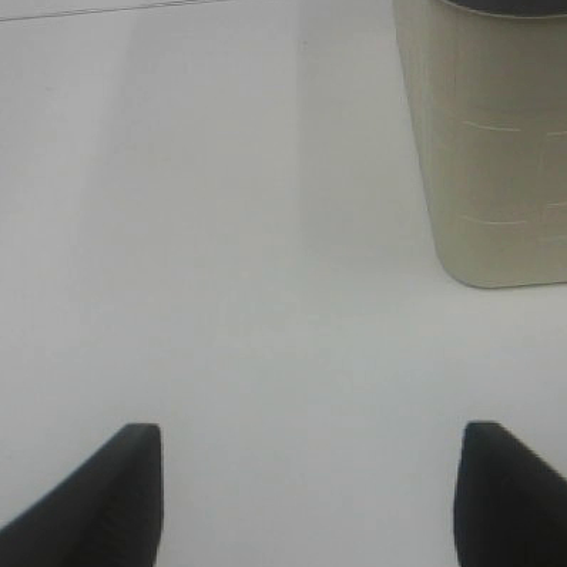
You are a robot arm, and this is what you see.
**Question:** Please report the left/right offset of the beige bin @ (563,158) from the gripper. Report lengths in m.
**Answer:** 0.118 metres to the right.

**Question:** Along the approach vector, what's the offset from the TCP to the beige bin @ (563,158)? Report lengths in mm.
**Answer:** 214 millimetres.

